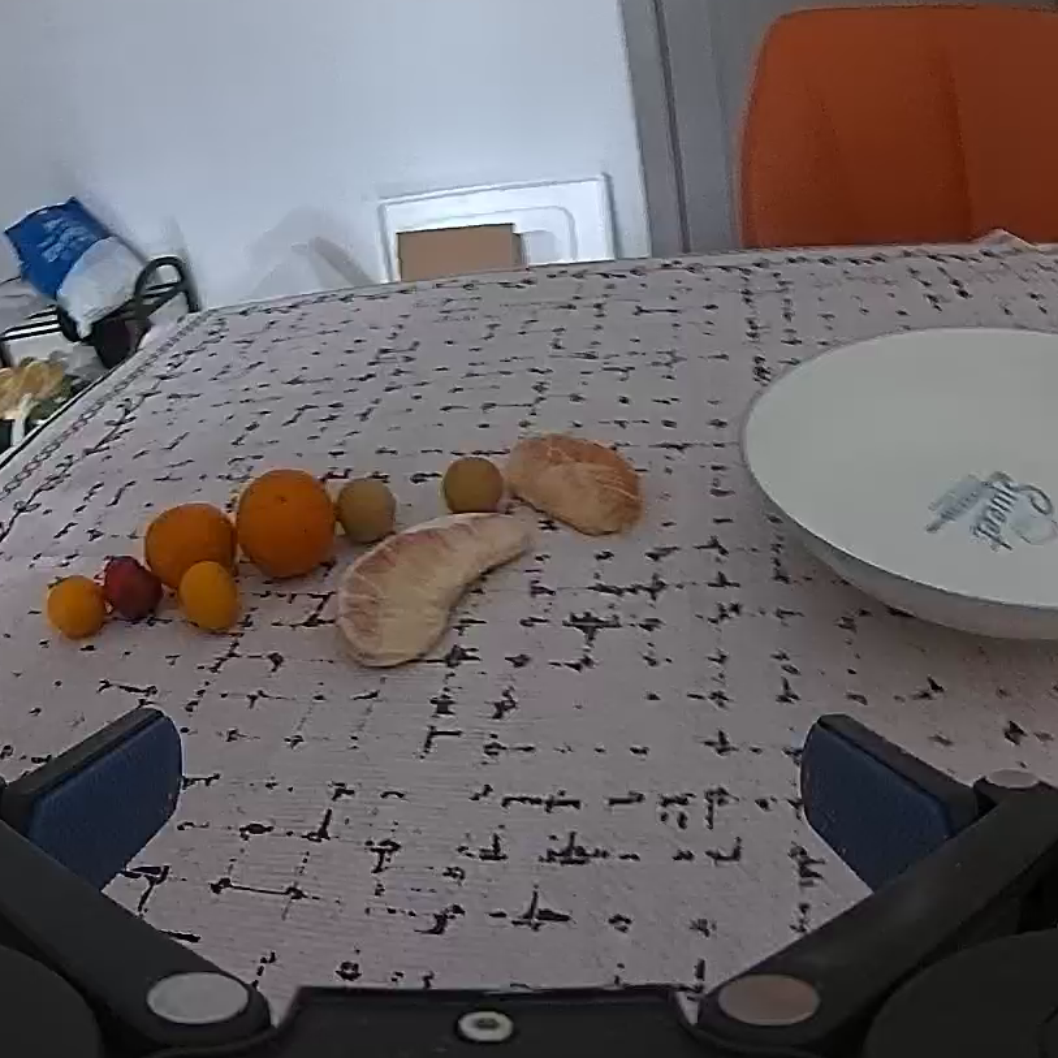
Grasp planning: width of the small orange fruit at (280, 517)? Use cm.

approximately 4.0 cm

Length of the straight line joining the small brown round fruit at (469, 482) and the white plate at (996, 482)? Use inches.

approximately 8.5 in

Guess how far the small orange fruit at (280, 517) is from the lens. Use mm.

approximately 374 mm

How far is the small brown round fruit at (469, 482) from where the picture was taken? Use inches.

approximately 15.8 in

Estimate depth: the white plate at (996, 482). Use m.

approximately 0.349 m

